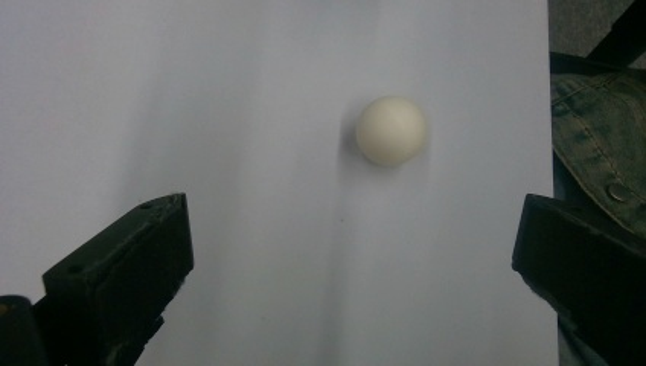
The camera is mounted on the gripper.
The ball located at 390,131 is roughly 4.0 centimeters across.
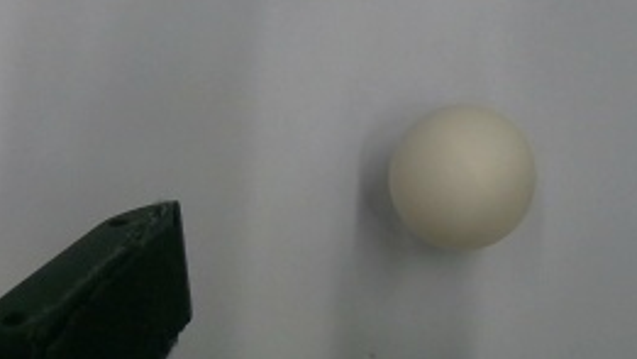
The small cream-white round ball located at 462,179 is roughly 3.9 centimeters across.
